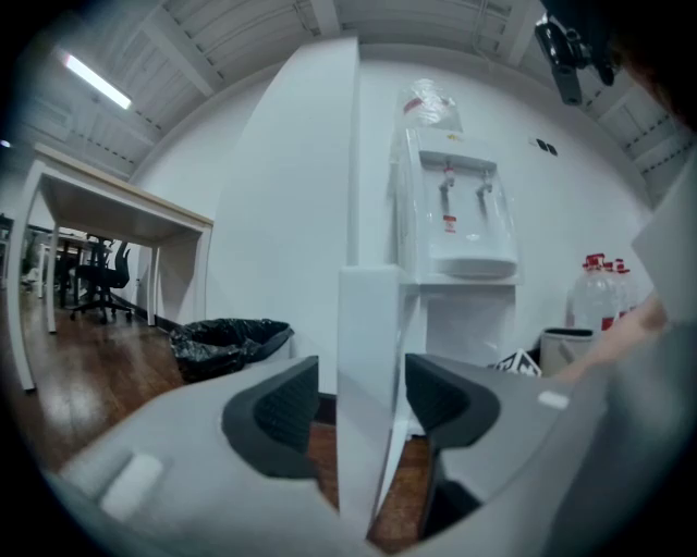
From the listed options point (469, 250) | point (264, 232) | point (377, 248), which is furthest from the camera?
point (377, 248)

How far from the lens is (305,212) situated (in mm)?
435

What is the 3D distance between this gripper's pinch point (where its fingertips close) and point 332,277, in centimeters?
31.1

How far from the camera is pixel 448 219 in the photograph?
36.6 cm

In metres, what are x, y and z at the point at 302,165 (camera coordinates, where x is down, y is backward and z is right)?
(-0.355, -0.453, -0.168)

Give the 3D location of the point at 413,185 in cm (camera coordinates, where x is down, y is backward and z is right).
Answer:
(-22.0, -35.4, 14.0)

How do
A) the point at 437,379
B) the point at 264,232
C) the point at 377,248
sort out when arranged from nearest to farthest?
the point at 437,379 → the point at 264,232 → the point at 377,248

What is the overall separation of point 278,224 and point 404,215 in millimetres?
368

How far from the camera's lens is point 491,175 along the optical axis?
34.7 cm

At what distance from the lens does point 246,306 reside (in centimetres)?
43.2

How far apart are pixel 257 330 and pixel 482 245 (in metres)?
0.637

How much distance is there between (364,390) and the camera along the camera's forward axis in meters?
0.076

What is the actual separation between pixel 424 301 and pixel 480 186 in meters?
0.353

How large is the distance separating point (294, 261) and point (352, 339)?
387 mm

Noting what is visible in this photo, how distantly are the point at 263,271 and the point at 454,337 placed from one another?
0.585 metres

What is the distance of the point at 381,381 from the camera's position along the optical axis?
76 mm

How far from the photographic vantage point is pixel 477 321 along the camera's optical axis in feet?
1.245

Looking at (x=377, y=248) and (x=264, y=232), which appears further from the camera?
(x=377, y=248)

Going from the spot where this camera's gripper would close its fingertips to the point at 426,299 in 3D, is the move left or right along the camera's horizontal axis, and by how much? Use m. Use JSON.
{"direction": "right", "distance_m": 0.157}

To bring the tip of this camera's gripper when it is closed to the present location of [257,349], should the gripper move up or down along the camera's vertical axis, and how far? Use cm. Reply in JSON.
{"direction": "down", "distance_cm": 6.3}

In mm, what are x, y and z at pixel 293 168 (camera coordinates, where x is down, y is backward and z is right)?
(-353, -457, -199)

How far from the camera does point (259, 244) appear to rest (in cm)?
44.6

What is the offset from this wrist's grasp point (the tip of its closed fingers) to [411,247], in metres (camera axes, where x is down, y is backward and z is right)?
(-0.123, -0.267, 0.126)

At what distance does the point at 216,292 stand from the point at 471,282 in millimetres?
738

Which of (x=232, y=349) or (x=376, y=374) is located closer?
(x=376, y=374)

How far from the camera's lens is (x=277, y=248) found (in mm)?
436
